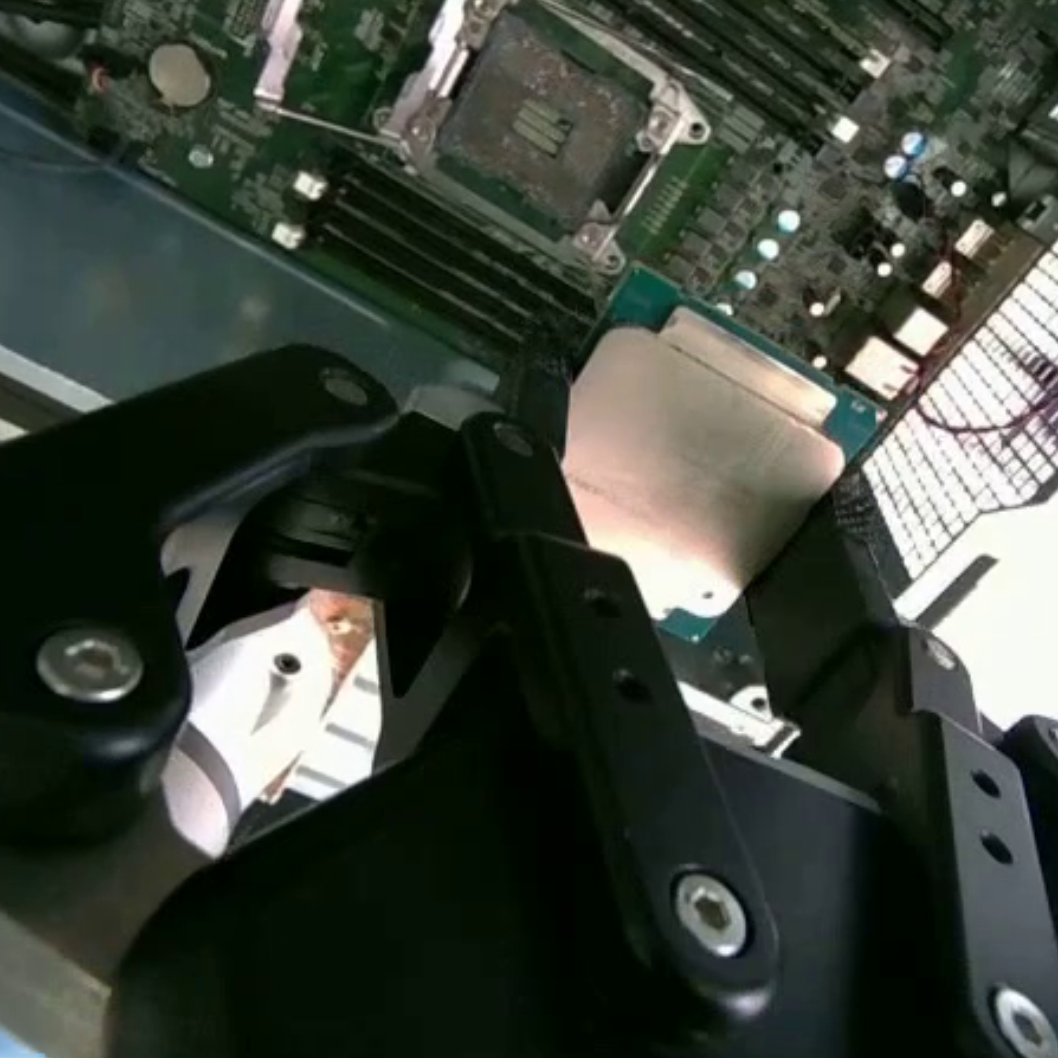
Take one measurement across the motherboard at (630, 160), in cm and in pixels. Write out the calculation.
Actual size ≈ 31.5 cm
Endpoints: (138, 160), (1014, 160)
Apparent size = 1014 − 138 = 876 px
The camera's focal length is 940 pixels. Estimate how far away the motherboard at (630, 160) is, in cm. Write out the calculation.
Distance from the camera = focal length × actual size ÷ apparent size = 940 × 31.5 ÷ 876 = 33.8 cm
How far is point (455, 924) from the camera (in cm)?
6.2
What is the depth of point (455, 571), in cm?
10.2
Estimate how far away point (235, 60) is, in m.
0.319
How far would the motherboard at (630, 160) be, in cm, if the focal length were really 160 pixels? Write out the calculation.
Distance from the camera = focal length × actual size ÷ apparent size = 160 × 31.5 ÷ 876 = 5.8 cm
